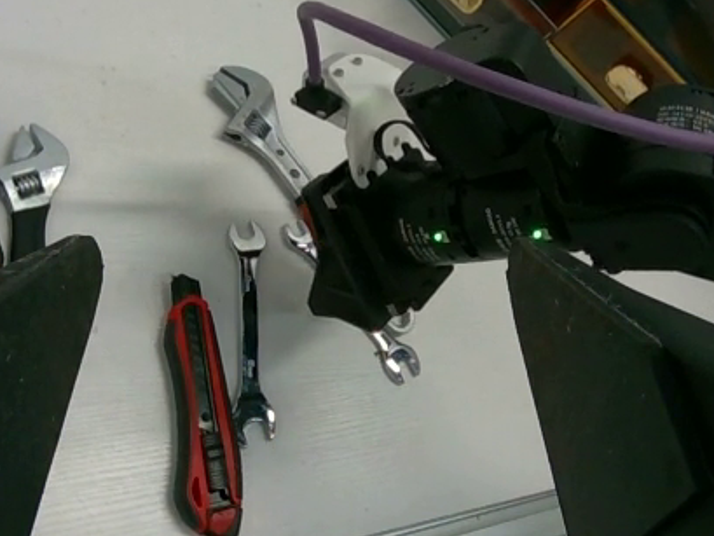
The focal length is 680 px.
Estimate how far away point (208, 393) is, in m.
0.415
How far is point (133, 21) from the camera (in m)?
0.540
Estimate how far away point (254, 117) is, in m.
0.537
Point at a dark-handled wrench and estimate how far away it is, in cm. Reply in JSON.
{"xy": [252, 409], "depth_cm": 43.5}
